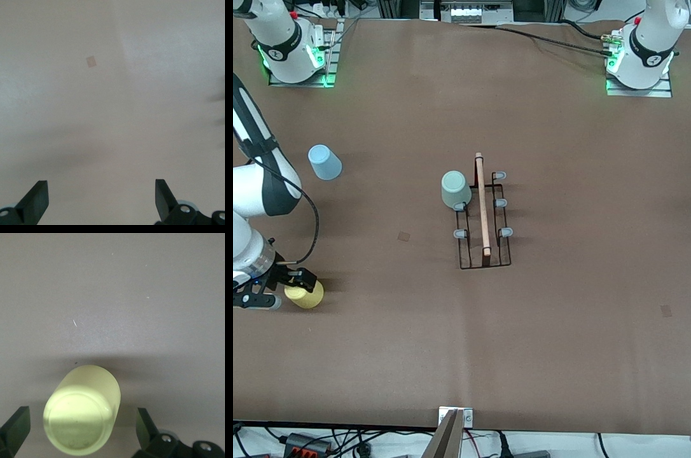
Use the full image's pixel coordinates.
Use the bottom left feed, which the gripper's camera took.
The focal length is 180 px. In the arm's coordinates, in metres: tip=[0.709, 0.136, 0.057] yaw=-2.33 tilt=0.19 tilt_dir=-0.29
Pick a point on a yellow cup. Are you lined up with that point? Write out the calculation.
Yellow cup: at (81, 414)
Going straight down, the gripper lands at: (84, 412)
Error right in the image ≈ 0.002 m
Error up in the image ≈ 0.006 m
Image right, in the arm's axes = (cos(yaw), sin(yaw)) = (cos(-2.33), sin(-2.33)) = (-0.688, -0.725)
Image up, in the arm's axes = (-sin(yaw), cos(yaw)) = (0.725, -0.688)
Move = error right × image right + error up × image up = 0.002 × (-0.688, -0.725) + 0.006 × (0.725, -0.688) = (0.003, -0.006) m
Target = tip + move = (0.709, 0.136) + (0.003, -0.006) = (0.712, 0.130) m
Length of the move = √(0.003² + (-0.006)²) = 0.007 m
Lined up (within 0.02 m)? 0.007 < 0.02, so yes
